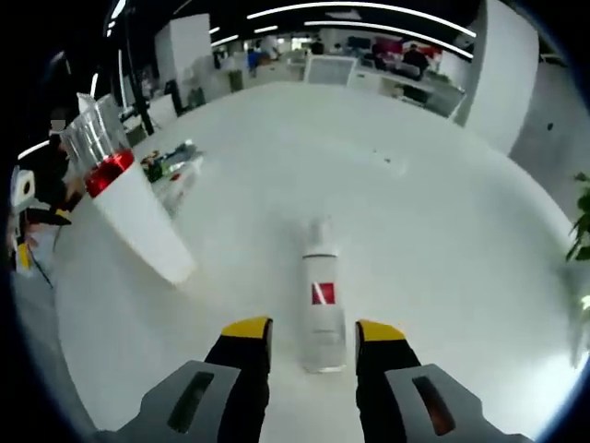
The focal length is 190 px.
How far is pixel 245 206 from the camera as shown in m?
0.211

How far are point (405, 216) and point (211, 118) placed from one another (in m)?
0.534

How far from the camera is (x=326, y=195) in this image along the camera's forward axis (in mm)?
221

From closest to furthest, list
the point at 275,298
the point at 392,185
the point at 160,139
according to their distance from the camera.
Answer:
the point at 275,298 < the point at 392,185 < the point at 160,139

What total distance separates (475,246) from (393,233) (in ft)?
0.396

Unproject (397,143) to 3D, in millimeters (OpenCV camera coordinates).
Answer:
(173, -168, 320)

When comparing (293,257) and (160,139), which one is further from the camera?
(160,139)

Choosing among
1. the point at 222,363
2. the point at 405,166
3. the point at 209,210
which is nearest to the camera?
the point at 222,363

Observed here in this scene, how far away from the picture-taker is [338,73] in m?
1.241

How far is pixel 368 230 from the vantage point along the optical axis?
19.0cm

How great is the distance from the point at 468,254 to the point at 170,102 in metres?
2.232

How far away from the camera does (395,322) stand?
133 mm

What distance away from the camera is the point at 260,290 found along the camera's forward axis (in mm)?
152

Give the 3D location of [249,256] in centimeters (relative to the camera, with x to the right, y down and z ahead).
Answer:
(-5.3, 2.3, 17.2)

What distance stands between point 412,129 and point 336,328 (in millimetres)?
474

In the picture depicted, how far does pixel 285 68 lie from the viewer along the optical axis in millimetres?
1827

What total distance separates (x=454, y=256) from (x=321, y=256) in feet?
0.504

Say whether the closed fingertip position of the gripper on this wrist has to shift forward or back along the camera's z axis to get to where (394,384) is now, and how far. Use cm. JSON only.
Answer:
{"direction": "back", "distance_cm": 7.9}

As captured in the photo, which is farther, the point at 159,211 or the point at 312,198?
the point at 312,198

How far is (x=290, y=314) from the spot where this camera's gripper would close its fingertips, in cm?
2.9

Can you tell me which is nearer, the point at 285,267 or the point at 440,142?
the point at 285,267

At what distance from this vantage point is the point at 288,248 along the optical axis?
17.7cm

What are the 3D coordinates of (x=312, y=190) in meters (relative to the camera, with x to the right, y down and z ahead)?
(0.006, -0.048, 0.227)

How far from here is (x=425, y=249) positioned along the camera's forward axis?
0.175 metres

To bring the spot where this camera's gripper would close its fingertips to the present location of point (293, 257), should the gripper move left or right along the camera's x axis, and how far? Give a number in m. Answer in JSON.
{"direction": "left", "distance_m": 0.024}

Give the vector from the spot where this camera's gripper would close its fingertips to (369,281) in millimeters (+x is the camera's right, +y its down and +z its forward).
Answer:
(41, -12, 29)

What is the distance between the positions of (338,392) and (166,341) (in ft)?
0.480
